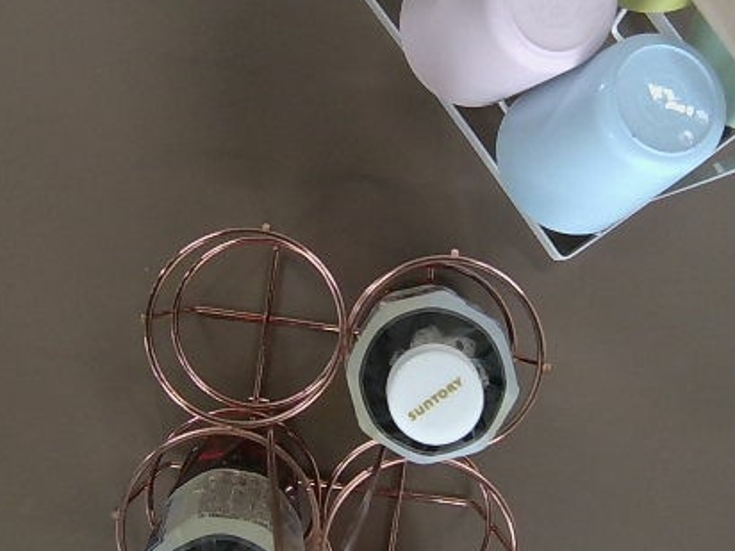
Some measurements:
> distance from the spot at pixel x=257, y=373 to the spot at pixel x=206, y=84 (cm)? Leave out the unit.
16.8
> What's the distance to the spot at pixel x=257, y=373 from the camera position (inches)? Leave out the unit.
18.5
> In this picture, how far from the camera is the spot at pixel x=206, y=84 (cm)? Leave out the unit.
47.6
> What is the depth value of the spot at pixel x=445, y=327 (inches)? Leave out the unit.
11.8
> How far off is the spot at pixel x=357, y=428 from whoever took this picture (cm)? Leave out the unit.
47.5
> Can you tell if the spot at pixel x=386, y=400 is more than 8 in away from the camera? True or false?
true
